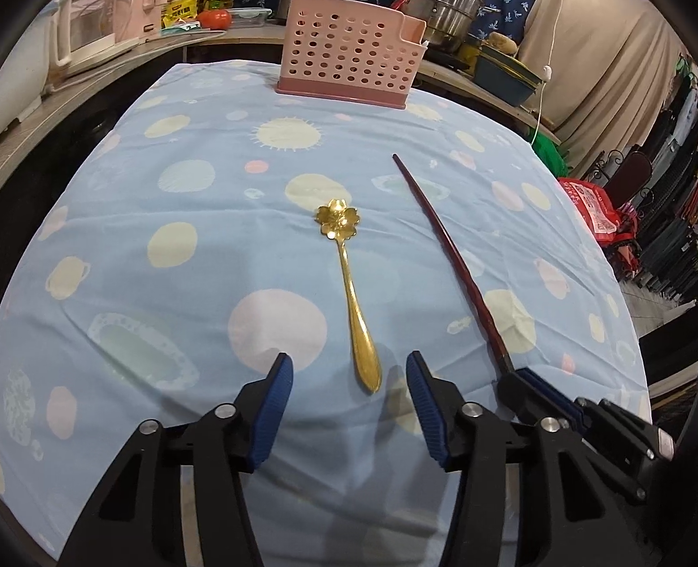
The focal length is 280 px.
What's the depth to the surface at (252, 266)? About 5.8 inches.
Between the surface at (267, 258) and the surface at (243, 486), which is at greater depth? The surface at (267, 258).
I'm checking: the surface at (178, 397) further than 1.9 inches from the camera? Yep.
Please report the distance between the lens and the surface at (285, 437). About 4.1 inches.
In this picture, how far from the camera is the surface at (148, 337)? About 4.4 inches.
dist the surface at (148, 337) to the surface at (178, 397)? About 1.4 inches.
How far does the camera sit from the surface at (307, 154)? About 8.5 inches.
